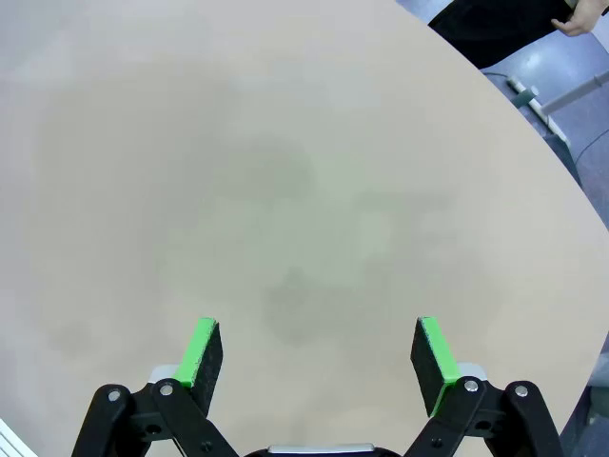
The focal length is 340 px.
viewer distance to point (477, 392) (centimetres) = 8.6
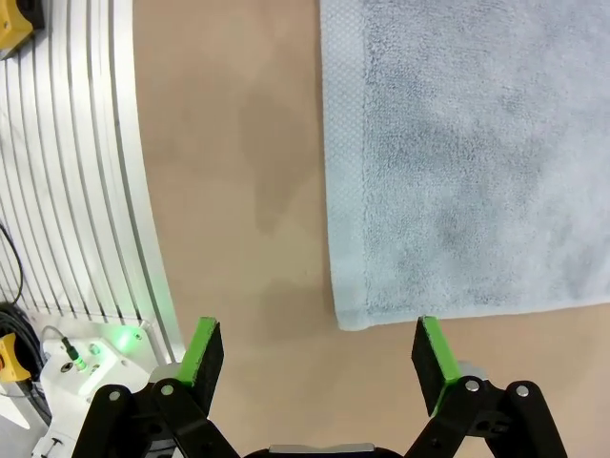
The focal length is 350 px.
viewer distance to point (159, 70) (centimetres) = 14.7
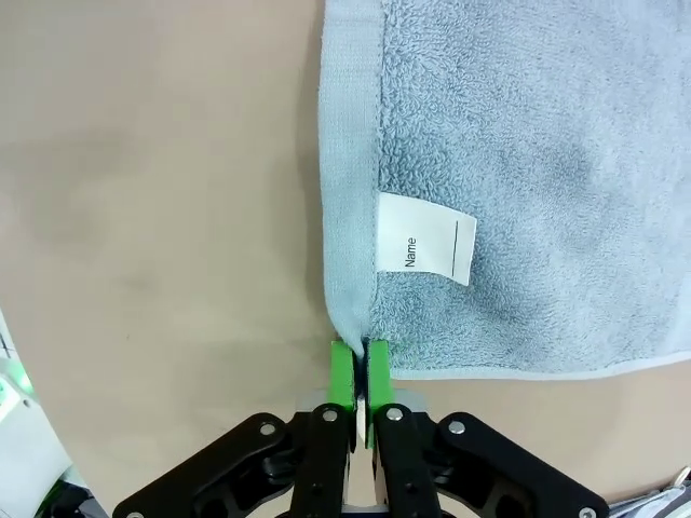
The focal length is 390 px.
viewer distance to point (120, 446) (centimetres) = 18.4
